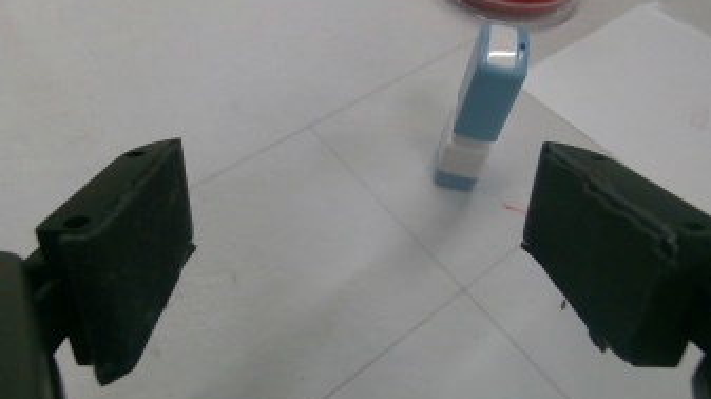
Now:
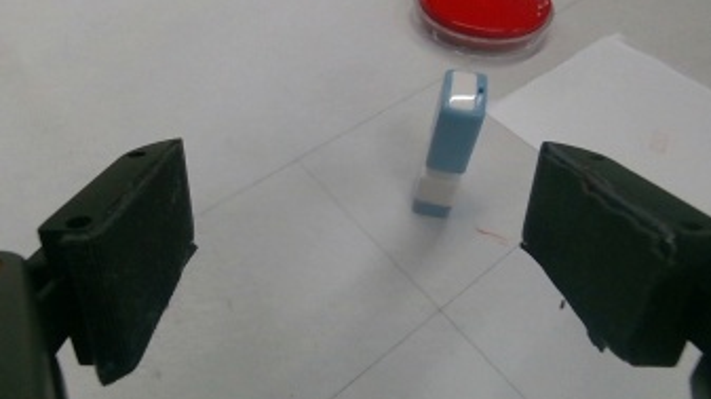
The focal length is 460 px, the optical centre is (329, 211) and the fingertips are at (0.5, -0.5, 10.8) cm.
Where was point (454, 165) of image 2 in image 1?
[486, 132]
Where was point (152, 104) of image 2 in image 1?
[154, 65]
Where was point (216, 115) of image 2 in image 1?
[222, 77]
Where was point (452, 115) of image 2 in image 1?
[489, 74]
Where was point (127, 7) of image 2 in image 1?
out of view
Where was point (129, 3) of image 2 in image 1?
out of view
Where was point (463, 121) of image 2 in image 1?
[501, 80]
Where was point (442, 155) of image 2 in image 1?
[472, 120]
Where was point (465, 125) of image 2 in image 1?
[503, 85]
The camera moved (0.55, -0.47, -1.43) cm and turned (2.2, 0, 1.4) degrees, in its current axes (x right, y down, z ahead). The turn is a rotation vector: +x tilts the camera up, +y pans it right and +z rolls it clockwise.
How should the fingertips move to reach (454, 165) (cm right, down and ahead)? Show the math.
Same point in image 1: (486, 132)
Lens distortion: small
With the camera's turn undone = (486, 132) rotated by (-2.2, 0, -1.4) degrees = (483, 146)
Parallax in x = 483 - 454 = 29 px
Pixels from centre = 483 - 329 = 154 px
Depth = (focal length · move right - pixels from centre · move ahead) / parallax = (460 · 0.55 - 154 · (-1.43)) / 29 = (253 - (-220.22)) / 29 = 473.22 / 29 = 16.3 cm
Right of the camera = (x - centre x) · depth / focal length = (454 - 329) · 16.3 / 460 = 4.4 cm
Down from the camera = (y - centre y) · depth / focal length = (165 - 211) · 16.3 / 460 = -1.6 cm
From the fingertips = (right, down, depth) - fingertips = (4.4, -1.6, 16.3) - (0.5, -0.5, 10.8) = (3.9, -1.1, 5.5) cm
Between the fingers? no
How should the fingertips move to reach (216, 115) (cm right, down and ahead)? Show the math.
Same point in image 1: (222, 77)
Lens distortion: small
With the camera's turn undone = (222, 77) rotated by (-2.2, 0, -1.4) degrees = (220, 99)
Parallax in y = 99 - 115 = -16 px
Pixels from centre = 99 - 211 = -112 px
Depth = (focal length · move down - pixels from centre · move ahead) / parallax = (460 · (-0.47) - (-112) · (-1.43)) / (-16) = (-216.2 - 160.16) / (-16) = -376.36 / (-16) = 23.5 cm
Right of the camera = (x - centre x) · depth / focal length = (216 - 329) · 23.5 / 460 = -5.8 cm
Down from the camera = (y - centre y) · depth / focal length = (115 - 211) · 23.5 / 460 = -4.9 cm
From the fingertips = (right, down, depth) - fingertips = (-5.8, -4.9, 23.5) - (0.5, -0.5, 10.8) = (-6.3, -4.4, 12.7) cm
Between the fingers? no
